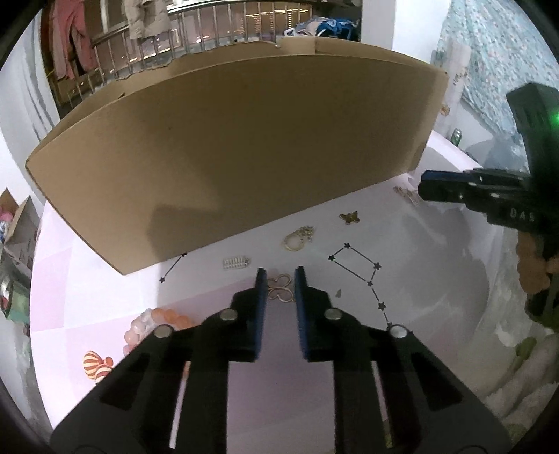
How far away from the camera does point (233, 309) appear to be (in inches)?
3.24

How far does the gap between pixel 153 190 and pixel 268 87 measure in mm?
75

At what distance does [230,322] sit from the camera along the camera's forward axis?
2.95 inches

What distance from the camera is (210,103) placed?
0.251 feet

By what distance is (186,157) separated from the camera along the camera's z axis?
0.091 m

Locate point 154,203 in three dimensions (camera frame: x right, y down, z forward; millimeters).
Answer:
(-68, -10, 102)

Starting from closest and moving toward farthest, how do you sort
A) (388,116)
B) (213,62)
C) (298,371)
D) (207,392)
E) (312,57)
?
(207,392) < (312,57) < (298,371) < (388,116) < (213,62)

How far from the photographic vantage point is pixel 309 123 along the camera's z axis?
105 millimetres

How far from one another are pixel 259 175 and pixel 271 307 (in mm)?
78

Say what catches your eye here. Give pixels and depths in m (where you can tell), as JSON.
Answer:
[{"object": "chain", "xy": [297, 238]}, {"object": "small gold butterfly", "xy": [350, 217], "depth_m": 0.160}, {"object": "silver comb-like clip", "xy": [237, 263], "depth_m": 0.140}, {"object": "large cardboard box", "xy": [227, 147], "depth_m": 0.097}]

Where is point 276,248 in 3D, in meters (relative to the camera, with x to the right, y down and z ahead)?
(-0.003, 0.017, 0.146)

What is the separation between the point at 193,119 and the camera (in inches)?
3.11

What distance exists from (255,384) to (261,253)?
85mm

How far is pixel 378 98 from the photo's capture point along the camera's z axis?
0.107 meters

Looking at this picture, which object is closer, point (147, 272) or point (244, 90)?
point (244, 90)

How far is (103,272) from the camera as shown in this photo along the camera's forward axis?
0.434 feet

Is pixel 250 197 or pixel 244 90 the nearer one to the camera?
pixel 244 90

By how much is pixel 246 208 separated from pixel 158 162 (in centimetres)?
6.4
